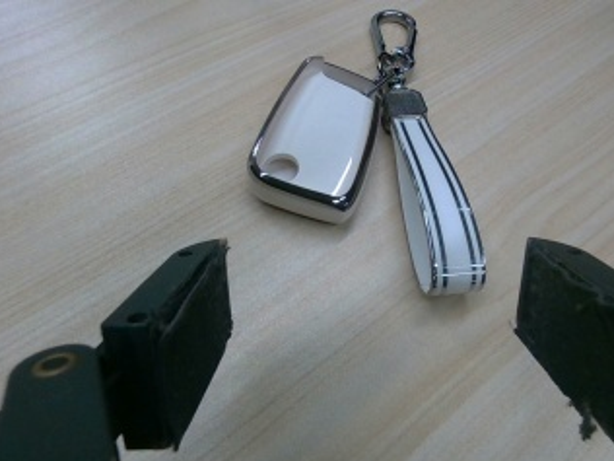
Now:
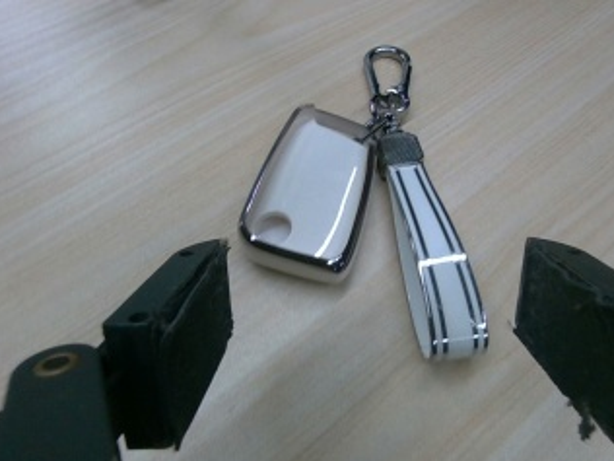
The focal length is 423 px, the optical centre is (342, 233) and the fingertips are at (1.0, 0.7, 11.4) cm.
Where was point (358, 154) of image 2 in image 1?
[365, 106]
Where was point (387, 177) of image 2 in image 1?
[392, 130]
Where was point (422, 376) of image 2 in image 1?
[420, 312]
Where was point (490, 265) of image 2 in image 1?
[489, 217]
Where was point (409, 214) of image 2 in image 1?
[413, 161]
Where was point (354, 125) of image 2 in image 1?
[361, 79]
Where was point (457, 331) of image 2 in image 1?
[457, 268]
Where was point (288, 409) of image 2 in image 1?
[290, 335]
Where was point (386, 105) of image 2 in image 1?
[392, 63]
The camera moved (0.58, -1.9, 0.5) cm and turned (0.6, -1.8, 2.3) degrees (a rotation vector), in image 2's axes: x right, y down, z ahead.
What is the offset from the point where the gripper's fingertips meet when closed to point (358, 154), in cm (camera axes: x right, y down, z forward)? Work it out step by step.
Same point in image 1: (365, 106)
Lens distortion: small
Without the rotation = (365, 106) rotated by (-0.6, 1.8, -2.3) degrees = (373, 109)
Shift in y = 109 - 154 = -45 px
Pixels from centre = 109 - 233 = -124 px
Depth = (focal length · move down - pixels from centre · move ahead) / shift = (423 · (-1.9) - (-124) · 0.5) / (-45) = (-803.7 - (-62)) / (-45) = -741.7 / (-45) = 16.5 cm
Right of the camera = (x - centre x) · depth / focal length = (358 - 342) · 16.5 / 423 = 0.6 cm
Down from the camera = (y - centre y) · depth / focal length = (154 - 233) · 16.5 / 423 = -3.1 cm
From the fingertips = (right, down, depth) - fingertips = (0.6, -3.1, 16.5) - (1.0, 0.7, 11.4) = (-0.4, -3.8, 5.1) cm
Between the fingers? no
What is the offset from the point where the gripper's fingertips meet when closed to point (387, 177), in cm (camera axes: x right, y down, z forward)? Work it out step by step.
Same point in image 1: (392, 130)
Lens distortion: small
Without the rotation = (392, 130) rotated by (-0.6, 1.8, -2.3) degrees = (401, 132)
Shift in y = 132 - 177 = -45 px
Pixels from centre = 132 - 233 = -101 px
Depth = (focal length · move down - pixels from centre · move ahead) / shift = (423 · (-1.9) - (-101) · 0.5) / (-45) = (-803.7 - (-50.5)) / (-45) = -753.2 / (-45) = 16.7 cm
Right of the camera = (x - centre x) · depth / focal length = (387 - 342) · 16.7 / 423 = 1.8 cm
Down from the camera = (y - centre y) · depth / focal length = (177 - 233) · 16.7 / 423 = -2.2 cm
From the fingertips = (right, down, depth) - fingertips = (1.8, -2.2, 16.7) - (1.0, 0.7, 11.4) = (0.8, -2.9, 5.3) cm
Between the fingers? no
